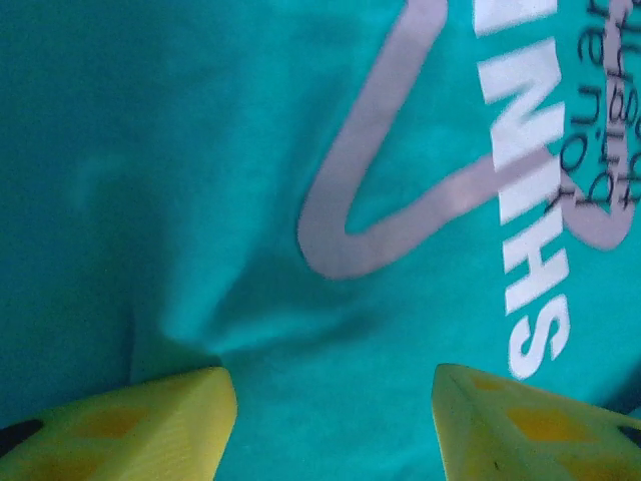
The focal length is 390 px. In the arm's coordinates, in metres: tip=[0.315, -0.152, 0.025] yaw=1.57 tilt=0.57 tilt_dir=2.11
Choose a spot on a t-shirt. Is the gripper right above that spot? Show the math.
T-shirt: at (328, 199)
Spot straight below the gripper: (313, 370)
Gap right in the image: about 0.005 m
Gap up in the image: about 0.043 m
Image right, in the arm's axes = (cos(yaw), sin(yaw)) = (cos(1.57), sin(1.57)) = (0.001, 1.000)
Image up, in the arm's axes = (-sin(yaw), cos(yaw)) = (-1.000, 0.001)
Move = gap right * image right + gap up * image up = 0.005 * (0.001, 1.000) + 0.043 * (-1.000, 0.001) = (-0.043, 0.005) m
Goal = tip + move = (0.315, -0.152) + (-0.043, 0.005) = (0.272, -0.147) m
Length of the move = sqrt((-0.043)^2 + 0.005^2) = 0.043 m
Lined up (within 0.02 m)? 0.043 >= 0.02, so no
